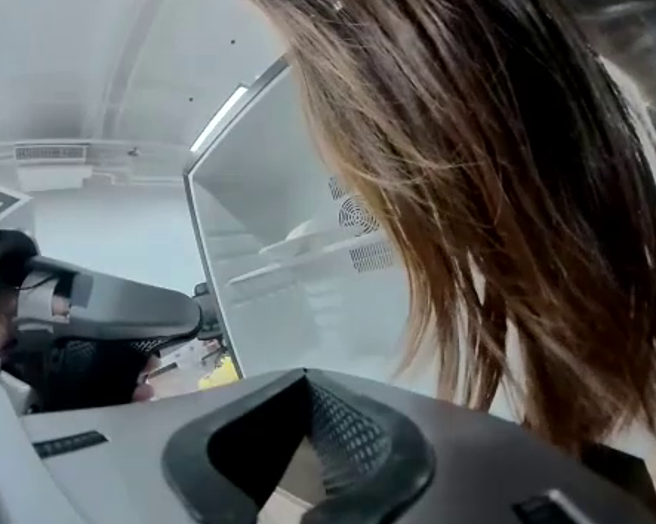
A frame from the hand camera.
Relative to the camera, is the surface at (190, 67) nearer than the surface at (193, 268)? Yes.
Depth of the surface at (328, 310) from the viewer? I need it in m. Around 0.49 metres.
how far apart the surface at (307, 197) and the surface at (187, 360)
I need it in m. Around 3.31 metres.
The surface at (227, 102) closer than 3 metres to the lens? Yes.
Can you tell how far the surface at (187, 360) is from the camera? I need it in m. Around 2.67 metres.
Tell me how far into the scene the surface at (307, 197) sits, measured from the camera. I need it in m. Around 0.47 metres.
